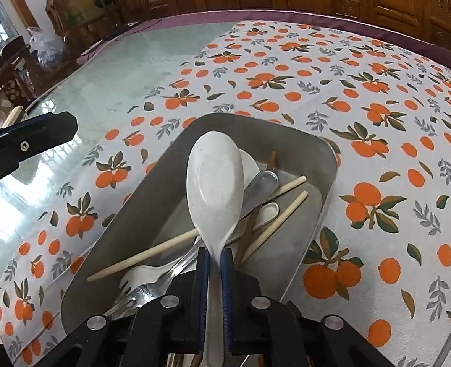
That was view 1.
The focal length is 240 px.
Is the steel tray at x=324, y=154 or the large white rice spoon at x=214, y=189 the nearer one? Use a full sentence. Between the steel tray at x=324, y=154 and the large white rice spoon at x=214, y=189, the lens is nearest to the large white rice spoon.
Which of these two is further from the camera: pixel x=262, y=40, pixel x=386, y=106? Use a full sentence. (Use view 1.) Of the two, pixel x=262, y=40 and pixel x=386, y=106, the farther is pixel x=262, y=40.
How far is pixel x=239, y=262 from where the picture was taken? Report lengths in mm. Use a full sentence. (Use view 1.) Looking through the camera, pixel x=239, y=262 is about 169mm away.
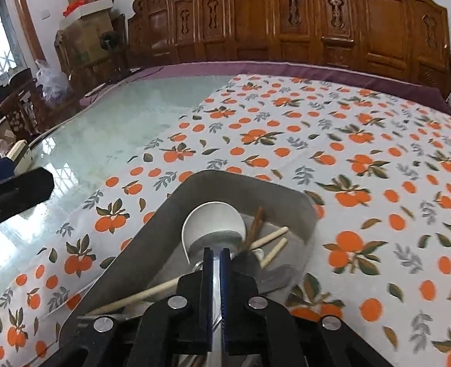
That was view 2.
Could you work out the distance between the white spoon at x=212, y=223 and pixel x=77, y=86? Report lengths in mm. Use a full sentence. A straight line from the white spoon at x=212, y=223 to pixel x=77, y=86 would be 1748mm long.
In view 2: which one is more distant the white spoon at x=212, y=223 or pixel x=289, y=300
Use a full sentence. Of the pair the white spoon at x=212, y=223 and pixel x=289, y=300, the one farther out is the white spoon at x=212, y=223.
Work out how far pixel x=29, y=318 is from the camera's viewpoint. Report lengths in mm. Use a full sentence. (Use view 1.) From the lens, pixel x=29, y=318 is about 162mm away.
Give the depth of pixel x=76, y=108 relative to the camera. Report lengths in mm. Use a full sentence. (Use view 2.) The distance between the camera and pixel x=76, y=108 comes out to 1433mm.
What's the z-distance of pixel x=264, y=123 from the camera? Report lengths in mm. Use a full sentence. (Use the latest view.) Along the camera's viewing axis, pixel x=264, y=123 is 383mm out.
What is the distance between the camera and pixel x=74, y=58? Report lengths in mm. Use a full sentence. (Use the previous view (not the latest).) The camera is separated from pixel x=74, y=58 by 1241mm.
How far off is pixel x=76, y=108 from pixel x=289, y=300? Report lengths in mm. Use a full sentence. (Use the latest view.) A straight line from pixel x=289, y=300 to pixel x=76, y=108 would be 1837mm long.
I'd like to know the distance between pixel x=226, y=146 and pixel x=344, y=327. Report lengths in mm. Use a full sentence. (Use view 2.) The actual distance between pixel x=226, y=146 and pixel x=344, y=327 is close to 305mm.
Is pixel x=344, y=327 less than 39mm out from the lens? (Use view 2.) no
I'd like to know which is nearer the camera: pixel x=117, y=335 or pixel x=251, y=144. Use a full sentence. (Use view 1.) Of pixel x=117, y=335 and pixel x=251, y=144, the one in front from the camera's view is pixel x=117, y=335.
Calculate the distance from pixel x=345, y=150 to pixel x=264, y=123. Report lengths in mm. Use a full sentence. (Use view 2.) Measured point to point, pixel x=345, y=150 and pixel x=264, y=123 are 144mm apart.
